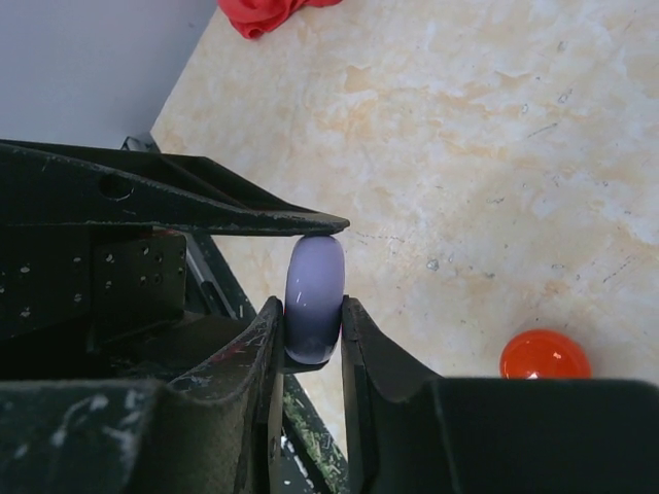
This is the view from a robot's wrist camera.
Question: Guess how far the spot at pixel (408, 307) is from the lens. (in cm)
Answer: 31.6cm

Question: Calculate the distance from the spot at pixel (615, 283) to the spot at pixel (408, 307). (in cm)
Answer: 13.6cm

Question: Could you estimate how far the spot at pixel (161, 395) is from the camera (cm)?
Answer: 3.7cm

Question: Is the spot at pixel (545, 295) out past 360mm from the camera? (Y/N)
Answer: N

